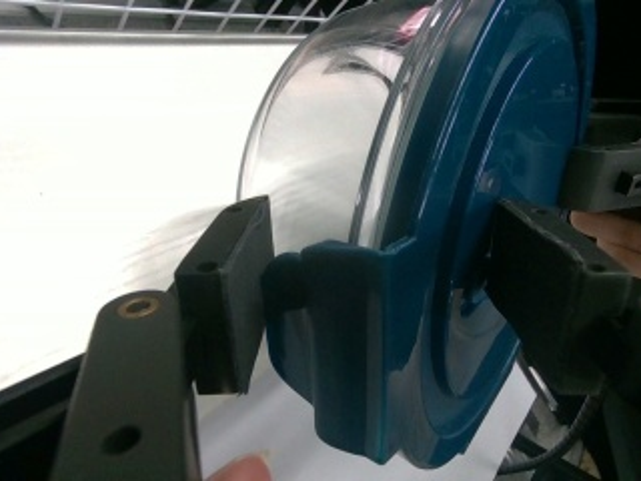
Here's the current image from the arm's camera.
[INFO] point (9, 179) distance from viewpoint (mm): 314
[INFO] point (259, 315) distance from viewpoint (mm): 97
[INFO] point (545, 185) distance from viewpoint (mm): 145
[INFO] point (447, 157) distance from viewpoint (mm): 84
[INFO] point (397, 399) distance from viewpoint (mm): 93
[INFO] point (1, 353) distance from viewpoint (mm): 276
